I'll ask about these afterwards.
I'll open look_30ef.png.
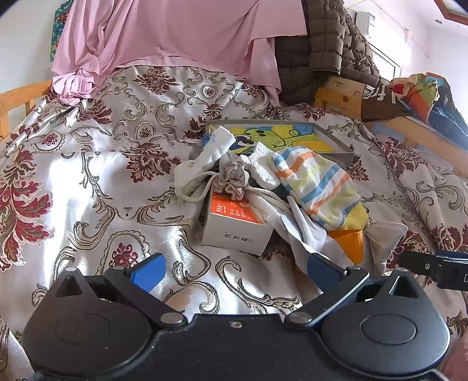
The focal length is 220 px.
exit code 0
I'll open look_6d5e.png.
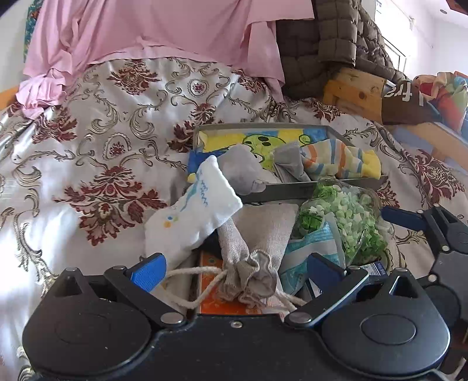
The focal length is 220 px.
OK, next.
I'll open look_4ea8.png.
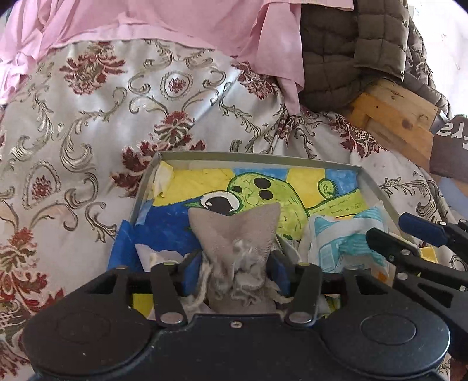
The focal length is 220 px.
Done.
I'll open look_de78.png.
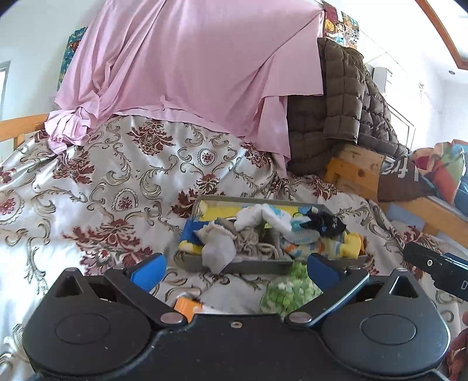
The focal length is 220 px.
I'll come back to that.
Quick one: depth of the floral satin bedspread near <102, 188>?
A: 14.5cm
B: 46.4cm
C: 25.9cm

B

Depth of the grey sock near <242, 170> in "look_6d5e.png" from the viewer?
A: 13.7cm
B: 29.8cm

B

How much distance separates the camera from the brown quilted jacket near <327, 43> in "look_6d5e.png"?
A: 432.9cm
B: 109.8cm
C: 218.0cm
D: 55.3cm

D

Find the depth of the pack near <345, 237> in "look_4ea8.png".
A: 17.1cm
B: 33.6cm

A

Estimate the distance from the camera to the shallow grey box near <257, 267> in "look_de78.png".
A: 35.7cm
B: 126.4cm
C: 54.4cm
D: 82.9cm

A

